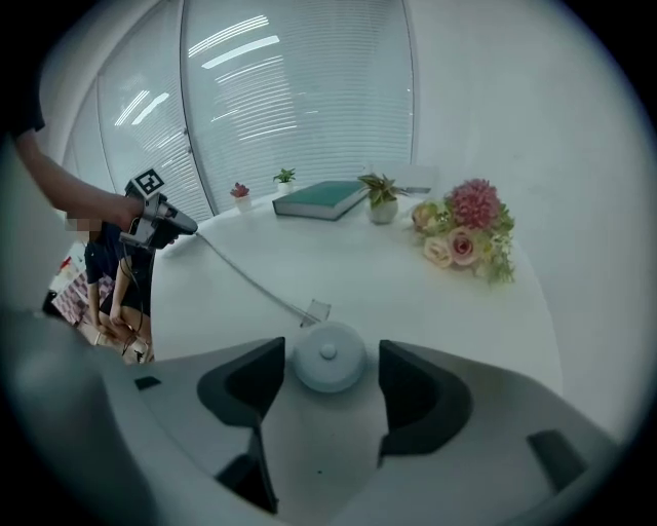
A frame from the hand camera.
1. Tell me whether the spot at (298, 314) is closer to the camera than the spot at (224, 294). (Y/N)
Y.
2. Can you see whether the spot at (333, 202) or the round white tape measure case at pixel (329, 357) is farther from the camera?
The spot at (333, 202).
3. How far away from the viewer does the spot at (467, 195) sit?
5.4 inches.
